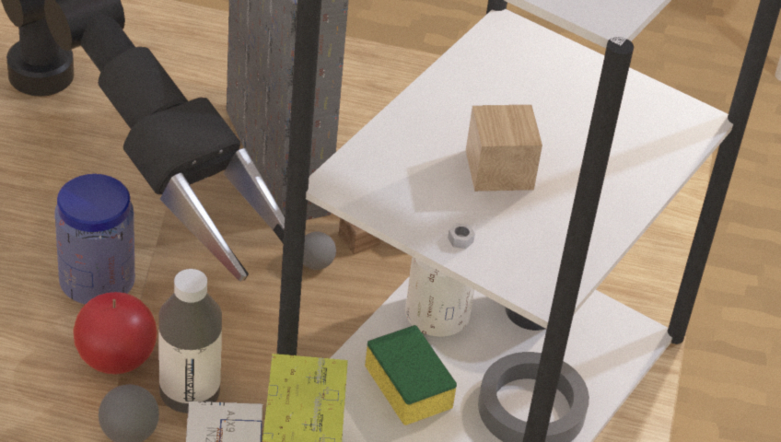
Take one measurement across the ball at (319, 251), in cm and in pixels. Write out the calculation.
Real span ≈ 3.9 cm
Edge pixels: (318, 269), (321, 232)
Apparent span = √((321 - 318)² + (269 - 232)²) = 37 px
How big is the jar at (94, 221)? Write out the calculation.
Real span ≈ 12.3 cm
Edge pixels: (91, 174), (99, 295)
Apparent span = √((99 - 91)² + (295 - 174)²) = 121 px
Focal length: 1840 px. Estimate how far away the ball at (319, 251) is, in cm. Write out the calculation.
Distance = focal length × real span / apparent span = 1840 × 3.9 / 37 = 193.9 cm
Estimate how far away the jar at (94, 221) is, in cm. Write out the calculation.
Distance = focal length × real span / apparent span = 1840 × 12.3 / 121 = 187.0 cm
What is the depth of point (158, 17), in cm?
219.1
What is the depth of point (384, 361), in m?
1.773
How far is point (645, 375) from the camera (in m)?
1.848
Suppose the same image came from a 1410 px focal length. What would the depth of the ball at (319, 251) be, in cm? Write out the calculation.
Distance = focal length × real span / apparent span = 1410 × 3.9 / 37 = 148.6 cm
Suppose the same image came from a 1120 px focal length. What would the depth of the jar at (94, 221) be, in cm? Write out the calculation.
Distance = focal length × real span / apparent span = 1120 × 12.3 / 121 = 113.9 cm
